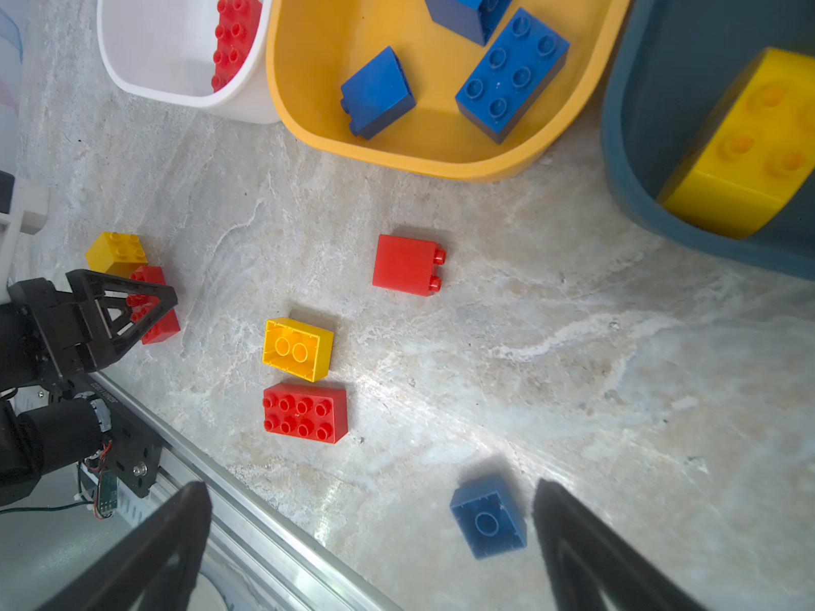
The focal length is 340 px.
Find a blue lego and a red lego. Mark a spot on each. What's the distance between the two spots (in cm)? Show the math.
Blue lego: pixel (525, 58), depth ≈ 17.2 cm
Red lego: pixel (304, 410), depth ≈ 24.9 cm
Difference in the image plane ≈ 22.7 cm
Depth difference = 24.9 - 17.2 = 7.7 cm
Straight-line distance = √(difference in the image plane² + depth difference²) = √(22.7² + 7.7²) = 24.0 cm
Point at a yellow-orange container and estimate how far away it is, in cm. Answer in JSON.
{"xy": [328, 36], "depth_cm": 21.2}
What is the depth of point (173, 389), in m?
0.34
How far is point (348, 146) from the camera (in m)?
0.17
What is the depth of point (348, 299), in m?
0.25
